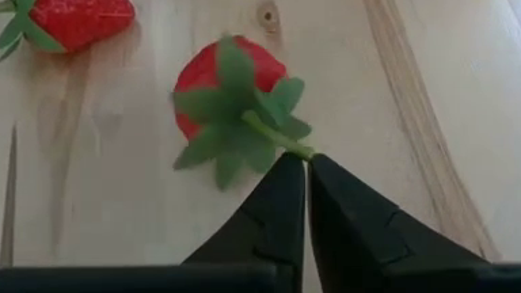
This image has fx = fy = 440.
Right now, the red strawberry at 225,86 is 32 millimetres from the gripper tips.
